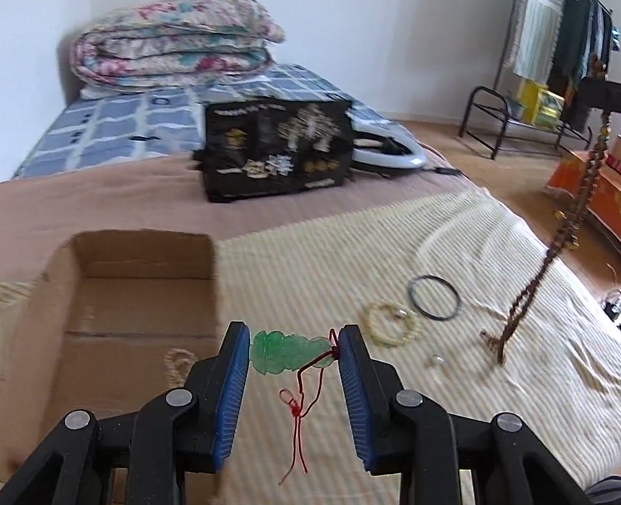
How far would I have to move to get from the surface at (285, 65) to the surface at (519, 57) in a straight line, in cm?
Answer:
140.4 cm
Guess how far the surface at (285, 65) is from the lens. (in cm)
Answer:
149.5 cm
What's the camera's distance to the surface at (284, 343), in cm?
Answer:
12.1 cm
